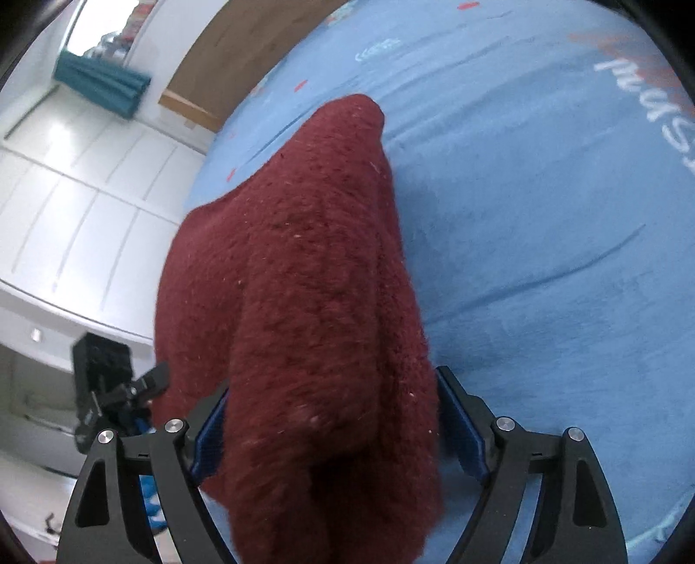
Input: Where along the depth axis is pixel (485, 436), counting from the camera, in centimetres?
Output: 6.4
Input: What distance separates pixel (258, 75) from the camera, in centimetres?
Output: 109.9
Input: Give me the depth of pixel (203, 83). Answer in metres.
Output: 1.069
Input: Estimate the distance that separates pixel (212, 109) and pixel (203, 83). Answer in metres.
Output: 0.206
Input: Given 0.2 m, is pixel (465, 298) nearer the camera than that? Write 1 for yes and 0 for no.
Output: 1
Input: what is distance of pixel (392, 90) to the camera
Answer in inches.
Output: 8.3
